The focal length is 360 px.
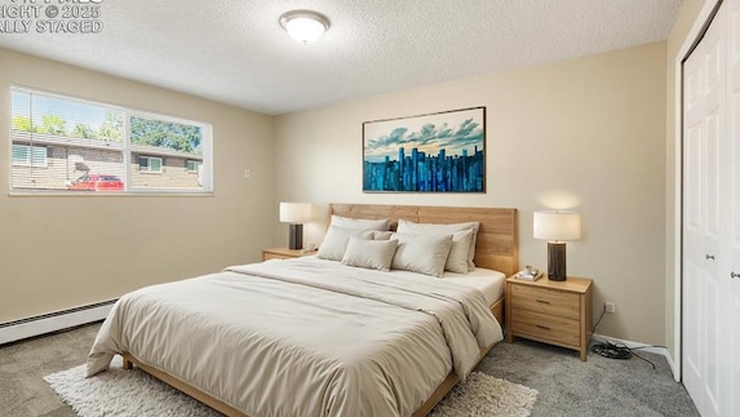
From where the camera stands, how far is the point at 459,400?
7.13 feet

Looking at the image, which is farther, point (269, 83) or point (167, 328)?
point (269, 83)

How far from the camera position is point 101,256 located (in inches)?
135

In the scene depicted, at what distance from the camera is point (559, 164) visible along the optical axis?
324cm

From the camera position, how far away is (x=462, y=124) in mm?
3694

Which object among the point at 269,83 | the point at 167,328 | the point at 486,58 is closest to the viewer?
the point at 167,328

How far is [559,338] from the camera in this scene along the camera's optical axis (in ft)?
9.33

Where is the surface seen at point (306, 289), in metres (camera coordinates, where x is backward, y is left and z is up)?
(-2.51, 0.45, -0.57)

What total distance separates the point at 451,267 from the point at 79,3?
131 inches

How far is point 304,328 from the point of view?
1.80 m

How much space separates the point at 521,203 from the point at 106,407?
3442 millimetres

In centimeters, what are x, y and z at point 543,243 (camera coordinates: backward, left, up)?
(-335, -156, -31)

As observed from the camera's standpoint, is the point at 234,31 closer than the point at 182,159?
Yes

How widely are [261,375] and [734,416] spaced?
2007 mm

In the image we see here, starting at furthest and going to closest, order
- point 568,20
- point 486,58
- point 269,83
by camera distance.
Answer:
point 269,83
point 486,58
point 568,20

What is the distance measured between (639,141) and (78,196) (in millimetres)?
4881

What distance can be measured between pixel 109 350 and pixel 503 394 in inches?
101

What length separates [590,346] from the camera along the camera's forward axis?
2993 millimetres

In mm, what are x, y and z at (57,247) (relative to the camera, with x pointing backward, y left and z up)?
(-3138, 2818, -348)

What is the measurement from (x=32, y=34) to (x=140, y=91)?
44.5 inches

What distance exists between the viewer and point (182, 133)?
167 inches

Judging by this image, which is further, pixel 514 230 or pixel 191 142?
pixel 191 142

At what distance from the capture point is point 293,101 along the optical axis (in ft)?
14.7
